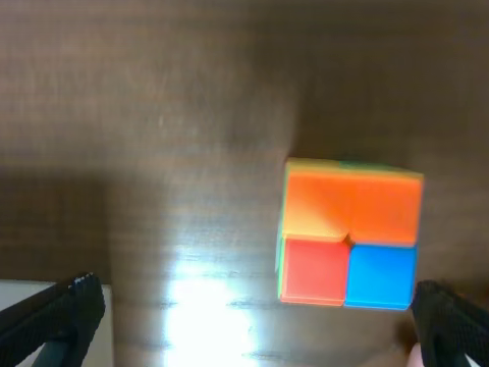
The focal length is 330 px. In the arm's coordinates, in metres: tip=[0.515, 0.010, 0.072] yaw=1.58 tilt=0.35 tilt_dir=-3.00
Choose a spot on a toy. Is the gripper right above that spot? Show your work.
Toy: pixel (351, 203)
Spot straight below the gripper: (262, 234)
Gap right in the image ≈ 0.034 m
Gap up in the image ≈ 0.026 m
Image right, in the arm's axes = (cos(yaw), sin(yaw)) = (cos(1.58), sin(1.58)) = (-0.009, 1.000)
Image up, in the arm's axes = (-sin(yaw), cos(yaw)) = (-1.000, -0.009)
Move = gap right · image right + gap up · image up = 0.034 · (-0.009, 1.000) + 0.026 · (-1.000, -0.009) = (-0.026, 0.034) m
Target = tip + move = (0.515, 0.010) + (-0.026, 0.034) = (0.489, 0.044) m
Distance to move = √((-0.026)² + 0.034²) = 0.043 m
Lined up (within 0.02 m)? 0.043 ≥ 0.02, so no
